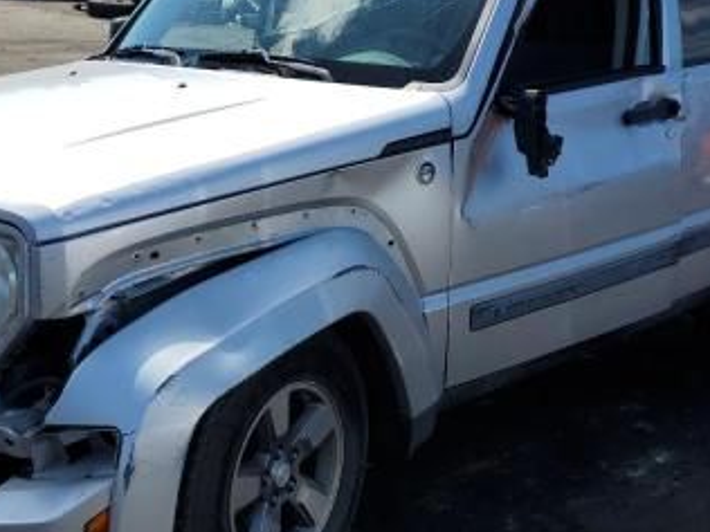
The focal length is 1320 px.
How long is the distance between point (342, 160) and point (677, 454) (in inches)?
86.5

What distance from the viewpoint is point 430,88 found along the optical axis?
3926 mm

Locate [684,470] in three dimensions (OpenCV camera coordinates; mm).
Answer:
(1210, 753, 4916)

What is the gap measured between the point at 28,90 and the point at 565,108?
1721 mm

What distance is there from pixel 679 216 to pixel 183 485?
254 centimetres

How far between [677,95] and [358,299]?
190 centimetres

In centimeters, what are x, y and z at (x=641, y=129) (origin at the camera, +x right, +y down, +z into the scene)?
(100, -48, 467)

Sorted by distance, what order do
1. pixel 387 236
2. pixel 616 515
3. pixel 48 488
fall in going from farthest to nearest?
pixel 616 515 → pixel 387 236 → pixel 48 488

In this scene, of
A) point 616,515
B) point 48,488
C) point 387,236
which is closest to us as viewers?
point 48,488

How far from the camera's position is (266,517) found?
137 inches

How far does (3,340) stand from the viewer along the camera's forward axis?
3.03 meters

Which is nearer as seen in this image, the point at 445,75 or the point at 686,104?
the point at 445,75

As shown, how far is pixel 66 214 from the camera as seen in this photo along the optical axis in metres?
3.00

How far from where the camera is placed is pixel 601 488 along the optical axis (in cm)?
470

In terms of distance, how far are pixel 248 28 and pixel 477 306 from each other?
1.26m

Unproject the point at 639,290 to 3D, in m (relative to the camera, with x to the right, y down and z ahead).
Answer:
(1.03, 0.09, 4.82)

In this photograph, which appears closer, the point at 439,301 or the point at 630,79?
the point at 439,301

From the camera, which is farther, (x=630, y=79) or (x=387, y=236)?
(x=630, y=79)

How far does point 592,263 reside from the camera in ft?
14.8

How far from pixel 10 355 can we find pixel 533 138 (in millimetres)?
1731

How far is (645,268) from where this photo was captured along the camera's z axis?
4.81m

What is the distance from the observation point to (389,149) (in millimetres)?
3681

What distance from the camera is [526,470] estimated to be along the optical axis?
4.79 meters
